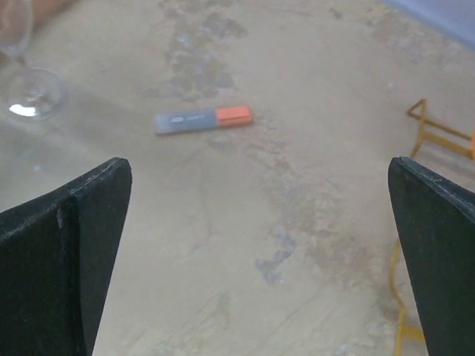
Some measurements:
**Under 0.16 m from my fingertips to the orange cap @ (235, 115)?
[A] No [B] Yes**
[A]

